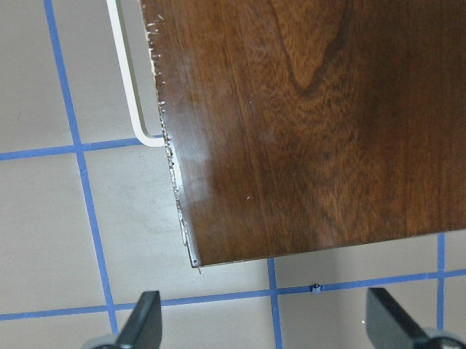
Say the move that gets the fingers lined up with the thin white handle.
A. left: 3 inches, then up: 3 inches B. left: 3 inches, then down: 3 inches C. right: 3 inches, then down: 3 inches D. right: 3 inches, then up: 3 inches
A

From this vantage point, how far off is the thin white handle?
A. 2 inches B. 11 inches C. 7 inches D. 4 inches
B

